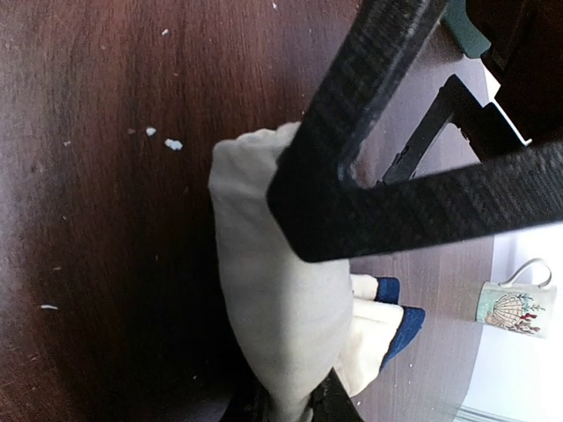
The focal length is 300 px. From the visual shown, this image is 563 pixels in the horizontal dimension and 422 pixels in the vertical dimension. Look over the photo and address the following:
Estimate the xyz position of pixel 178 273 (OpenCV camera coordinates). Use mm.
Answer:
(-29, 17, 75)

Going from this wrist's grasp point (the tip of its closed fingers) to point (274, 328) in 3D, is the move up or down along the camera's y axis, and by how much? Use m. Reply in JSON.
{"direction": "up", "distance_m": 0.028}

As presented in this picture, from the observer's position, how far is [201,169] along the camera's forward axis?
0.259ft

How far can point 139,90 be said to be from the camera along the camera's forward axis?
6.5 centimetres

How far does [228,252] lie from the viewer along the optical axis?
0.064m

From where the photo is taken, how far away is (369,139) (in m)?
0.136

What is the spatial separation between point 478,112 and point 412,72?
7.8 cm

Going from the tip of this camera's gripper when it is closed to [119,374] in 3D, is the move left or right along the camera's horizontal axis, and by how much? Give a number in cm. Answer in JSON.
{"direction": "left", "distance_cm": 4.6}

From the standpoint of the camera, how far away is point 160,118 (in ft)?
0.228

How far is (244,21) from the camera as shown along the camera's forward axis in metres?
0.084

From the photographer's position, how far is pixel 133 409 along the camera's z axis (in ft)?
0.210

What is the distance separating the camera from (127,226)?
65 mm

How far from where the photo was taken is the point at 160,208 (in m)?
0.071

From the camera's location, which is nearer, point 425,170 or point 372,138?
point 372,138

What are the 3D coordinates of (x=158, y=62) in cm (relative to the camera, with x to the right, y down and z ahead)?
(-3.3, -3.8, 6.7)

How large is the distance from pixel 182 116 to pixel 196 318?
0.185ft

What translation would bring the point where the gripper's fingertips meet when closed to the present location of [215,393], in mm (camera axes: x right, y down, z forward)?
(-25, 6, -9)

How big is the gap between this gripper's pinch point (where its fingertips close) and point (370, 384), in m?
0.098

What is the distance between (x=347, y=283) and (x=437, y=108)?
101mm

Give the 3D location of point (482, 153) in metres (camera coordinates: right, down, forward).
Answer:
(0.089, -0.025, 0.113)

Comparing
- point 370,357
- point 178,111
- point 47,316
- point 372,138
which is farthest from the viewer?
point 372,138

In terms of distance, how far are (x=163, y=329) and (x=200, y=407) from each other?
0.108ft

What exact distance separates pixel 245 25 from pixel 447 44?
0.268m

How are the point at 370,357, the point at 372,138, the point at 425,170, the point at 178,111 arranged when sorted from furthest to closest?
1. the point at 425,170
2. the point at 372,138
3. the point at 370,357
4. the point at 178,111

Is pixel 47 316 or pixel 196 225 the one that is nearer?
pixel 47 316

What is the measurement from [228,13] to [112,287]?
0.086 m

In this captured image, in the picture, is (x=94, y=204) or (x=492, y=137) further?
(x=492, y=137)
